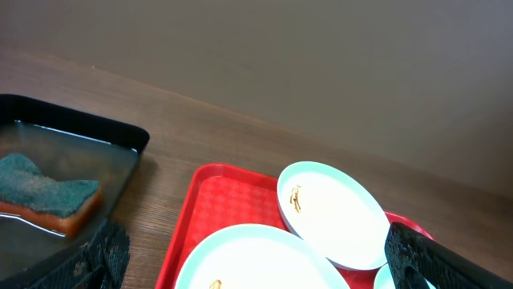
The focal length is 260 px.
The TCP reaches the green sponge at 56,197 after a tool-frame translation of 7 inches left, 3 inches down and 5 inches forward.
